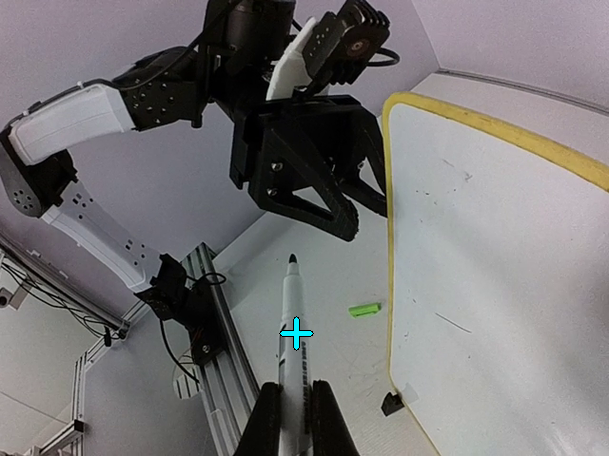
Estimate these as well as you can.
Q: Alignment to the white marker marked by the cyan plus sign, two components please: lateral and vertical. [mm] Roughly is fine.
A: Left by 3 millimetres, then up by 9 millimetres.
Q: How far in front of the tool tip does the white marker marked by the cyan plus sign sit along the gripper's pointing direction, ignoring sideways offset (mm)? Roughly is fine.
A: 18 millimetres.
